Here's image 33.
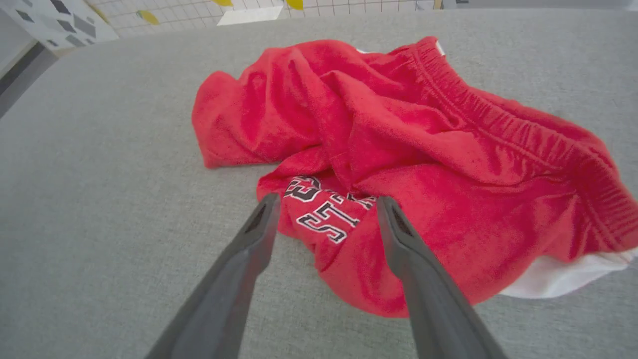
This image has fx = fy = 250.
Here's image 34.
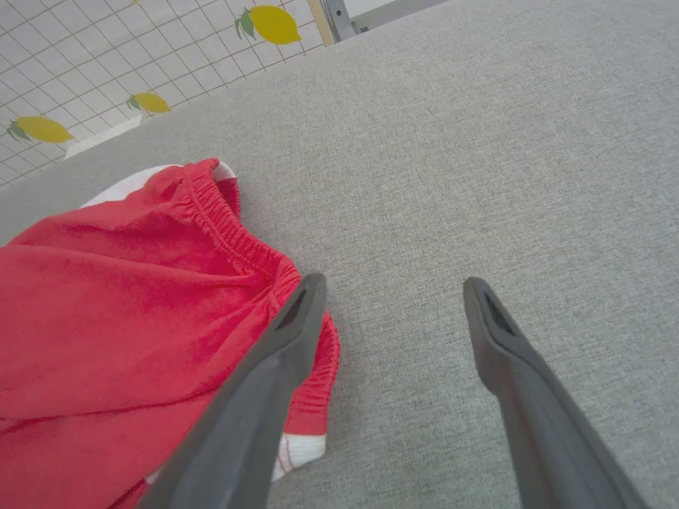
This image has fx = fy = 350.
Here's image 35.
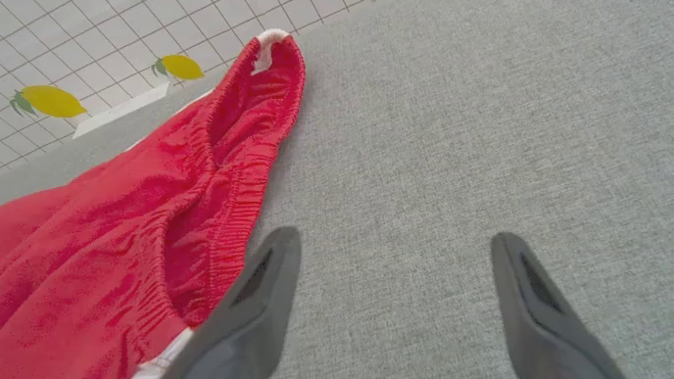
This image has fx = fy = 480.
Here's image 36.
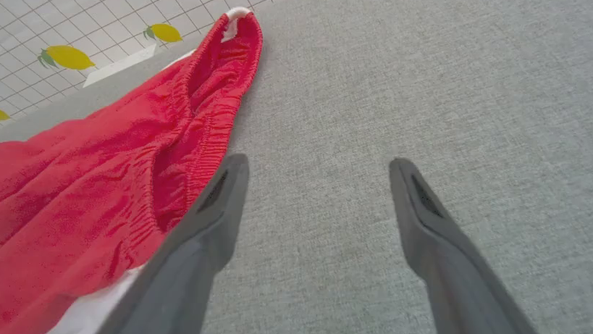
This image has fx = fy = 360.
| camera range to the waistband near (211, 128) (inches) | 8.3 |
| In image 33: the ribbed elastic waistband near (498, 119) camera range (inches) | 5.4 |
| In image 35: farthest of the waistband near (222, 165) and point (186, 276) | waistband near (222, 165) |
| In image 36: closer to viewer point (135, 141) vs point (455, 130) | point (455, 130) |
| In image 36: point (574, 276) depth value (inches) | 4.9 |
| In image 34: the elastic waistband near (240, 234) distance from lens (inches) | 7.3 |
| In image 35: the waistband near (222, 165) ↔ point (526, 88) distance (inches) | 5.9 |
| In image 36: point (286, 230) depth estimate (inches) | 6.9 |
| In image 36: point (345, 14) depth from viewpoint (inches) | 10.0 |
